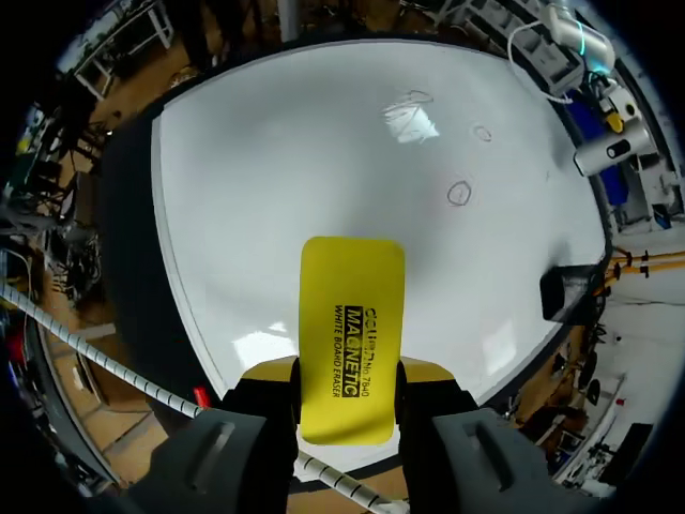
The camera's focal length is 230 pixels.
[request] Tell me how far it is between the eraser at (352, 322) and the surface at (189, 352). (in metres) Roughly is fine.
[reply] Estimated: 0.22 m.
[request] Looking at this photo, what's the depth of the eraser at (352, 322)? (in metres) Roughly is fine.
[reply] The camera is 0.09 m from the eraser at (352, 322).
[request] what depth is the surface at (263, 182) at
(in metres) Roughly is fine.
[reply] Roughly 0.21 m.
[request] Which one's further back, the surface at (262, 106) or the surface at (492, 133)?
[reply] It's the surface at (492, 133).
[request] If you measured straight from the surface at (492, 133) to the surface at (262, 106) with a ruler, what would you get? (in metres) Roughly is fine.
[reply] About 0.33 m apart.
